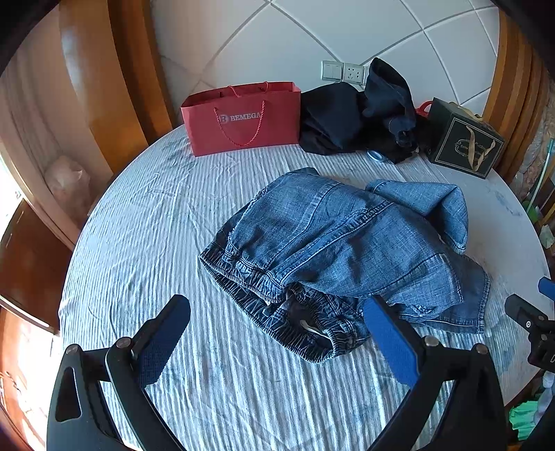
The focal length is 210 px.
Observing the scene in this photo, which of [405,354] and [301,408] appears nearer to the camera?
[405,354]

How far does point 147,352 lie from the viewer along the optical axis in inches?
2.57

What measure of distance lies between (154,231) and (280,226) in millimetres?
238

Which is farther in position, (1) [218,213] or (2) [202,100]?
(2) [202,100]

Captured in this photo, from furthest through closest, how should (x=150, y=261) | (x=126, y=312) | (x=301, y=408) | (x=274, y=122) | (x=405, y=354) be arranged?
1. (x=274, y=122)
2. (x=150, y=261)
3. (x=126, y=312)
4. (x=301, y=408)
5. (x=405, y=354)

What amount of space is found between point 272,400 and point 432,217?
31.9cm

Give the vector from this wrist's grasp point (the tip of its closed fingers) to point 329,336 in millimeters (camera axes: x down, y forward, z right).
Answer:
(78, 91, 62)

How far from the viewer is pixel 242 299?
277 mm

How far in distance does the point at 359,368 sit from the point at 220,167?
0.459 meters

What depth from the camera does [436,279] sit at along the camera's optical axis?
0.180 m

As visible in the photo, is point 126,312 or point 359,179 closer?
point 126,312

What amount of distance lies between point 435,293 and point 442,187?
0.129m

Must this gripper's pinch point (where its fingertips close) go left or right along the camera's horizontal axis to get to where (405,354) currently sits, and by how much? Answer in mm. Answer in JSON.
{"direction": "right", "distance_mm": 51}

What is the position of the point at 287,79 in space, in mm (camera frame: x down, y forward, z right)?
(-596, 647, 43)

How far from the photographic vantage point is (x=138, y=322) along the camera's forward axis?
0.839 feet

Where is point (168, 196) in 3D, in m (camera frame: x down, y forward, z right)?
(-0.087, 0.406, -0.225)

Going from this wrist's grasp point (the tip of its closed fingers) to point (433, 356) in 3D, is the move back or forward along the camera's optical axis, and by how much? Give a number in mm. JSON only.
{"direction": "back", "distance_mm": 76}

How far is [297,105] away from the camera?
406mm

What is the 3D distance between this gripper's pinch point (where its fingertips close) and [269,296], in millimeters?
124

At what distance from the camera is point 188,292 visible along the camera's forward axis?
286 mm

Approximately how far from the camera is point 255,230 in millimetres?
300

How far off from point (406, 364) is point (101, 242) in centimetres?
51.3

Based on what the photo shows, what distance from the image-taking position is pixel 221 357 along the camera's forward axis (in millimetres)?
233

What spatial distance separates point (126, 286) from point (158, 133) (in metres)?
0.710

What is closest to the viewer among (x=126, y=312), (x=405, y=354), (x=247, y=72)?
(x=405, y=354)

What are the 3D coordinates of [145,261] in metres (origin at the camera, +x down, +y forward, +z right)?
(0.041, 0.317, -0.224)

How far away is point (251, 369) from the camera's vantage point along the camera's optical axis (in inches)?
8.86
